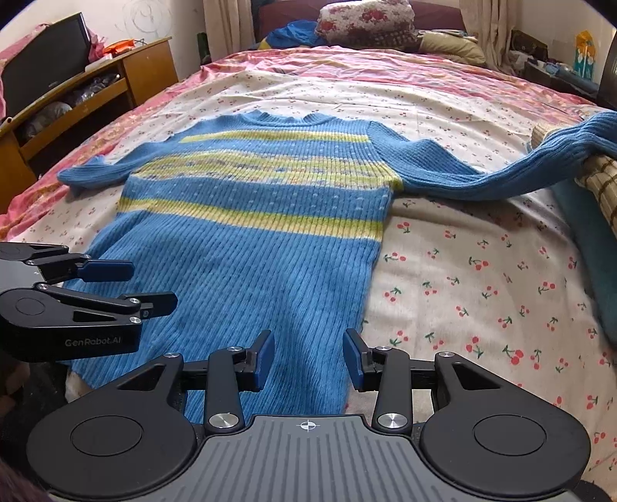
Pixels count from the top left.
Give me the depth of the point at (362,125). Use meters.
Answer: 0.383
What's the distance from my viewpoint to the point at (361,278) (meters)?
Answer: 0.220
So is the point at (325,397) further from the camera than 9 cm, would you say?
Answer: Yep.
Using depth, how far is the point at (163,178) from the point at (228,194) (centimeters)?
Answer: 12.3
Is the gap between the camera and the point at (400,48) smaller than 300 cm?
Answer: Yep.
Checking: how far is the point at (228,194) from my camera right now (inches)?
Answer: 12.1
